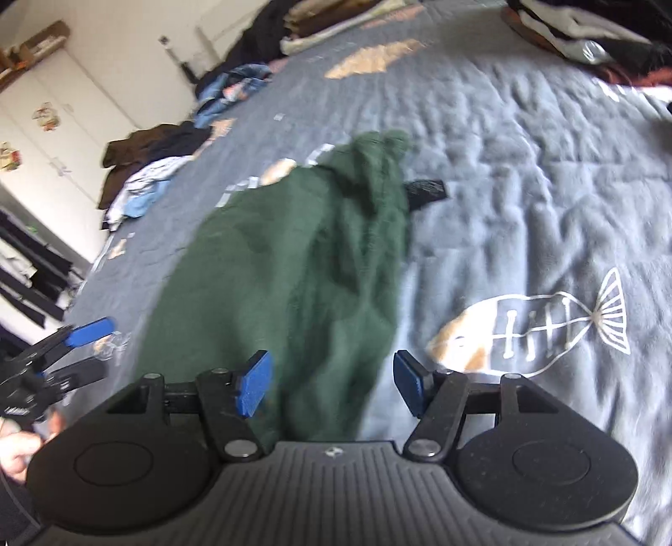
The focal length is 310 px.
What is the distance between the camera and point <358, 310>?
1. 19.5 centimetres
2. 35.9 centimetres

1.

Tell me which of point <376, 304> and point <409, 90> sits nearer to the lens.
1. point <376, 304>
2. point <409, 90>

1.

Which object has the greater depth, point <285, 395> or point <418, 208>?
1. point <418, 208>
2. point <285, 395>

1.

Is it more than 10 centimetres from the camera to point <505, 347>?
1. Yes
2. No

1.

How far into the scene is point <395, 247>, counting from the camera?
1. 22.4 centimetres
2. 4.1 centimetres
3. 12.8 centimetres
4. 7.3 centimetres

1.

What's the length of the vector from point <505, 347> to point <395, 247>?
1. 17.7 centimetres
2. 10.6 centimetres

2.

